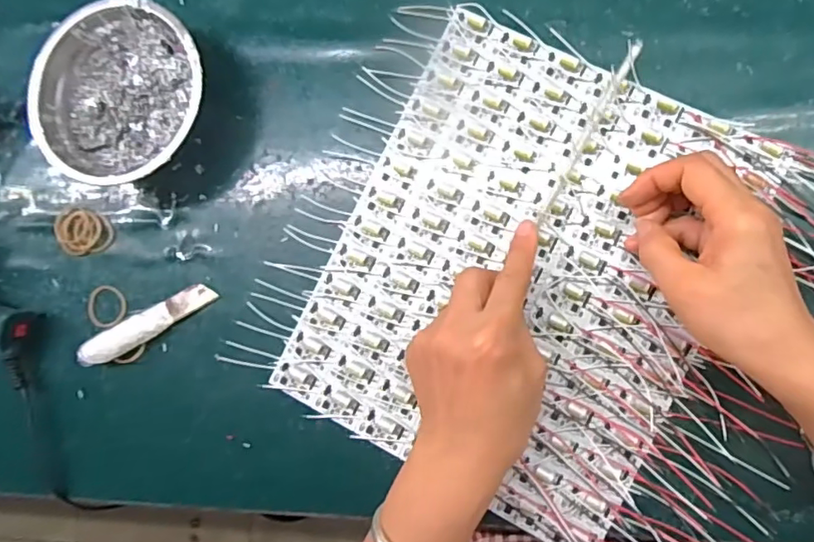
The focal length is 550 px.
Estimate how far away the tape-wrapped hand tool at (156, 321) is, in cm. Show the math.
Opposite edges: (78, 363), (210, 287)
Actual span parallel to the image plane ≈ 10.9 cm
Span in the image = √((210 - 78)² + (363 - 287)²) = 152 px
Depth = focal length · actual span / span in the image = 550 · 10.9 / 152 = 39.4 cm
